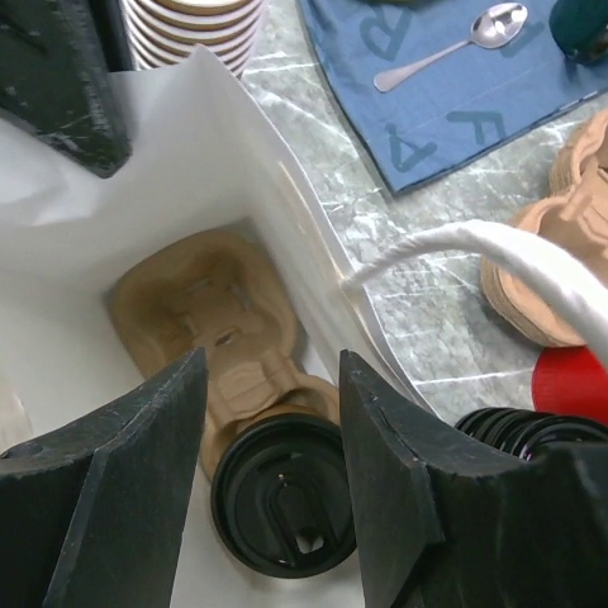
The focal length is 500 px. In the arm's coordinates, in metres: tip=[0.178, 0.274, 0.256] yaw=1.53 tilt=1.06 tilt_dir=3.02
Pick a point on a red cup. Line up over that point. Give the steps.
Red cup: at (573, 385)
Where the gripper would land: (242, 377)
Error right in the image ≈ 0.263 m
Error up in the image ≈ -0.002 m
Image right, in the arm's axes = (cos(yaw), sin(yaw)) = (cos(1.53), sin(1.53)) = (0.041, 0.999)
Image up, in the arm's axes = (-sin(yaw), cos(yaw)) = (-0.999, 0.041)
Move = error right × image right + error up × image up = 0.263 × (0.041, 0.999) + (-0.002) × (-0.999, 0.041) = (0.013, 0.263) m
Goal = tip + move = (0.178, 0.274) + (0.013, 0.263) = (0.191, 0.537) m
Distance to move = √(0.013² + 0.263²) = 0.263 m
Lined up to begin with (within 0.02 m)? 0.263 ≥ 0.02, so no
